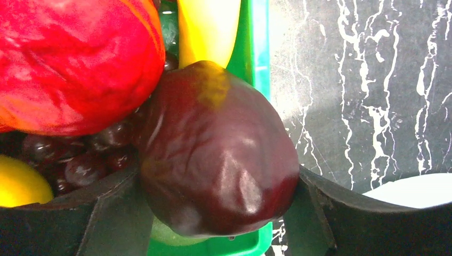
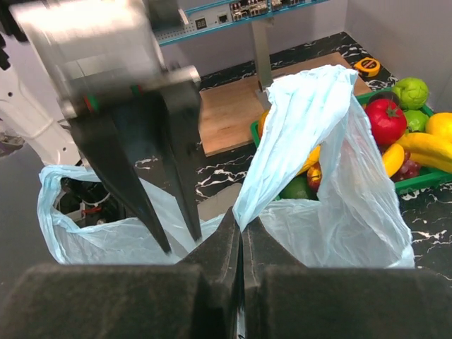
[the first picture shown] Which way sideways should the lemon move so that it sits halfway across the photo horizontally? Right.
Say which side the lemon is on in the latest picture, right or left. Right.
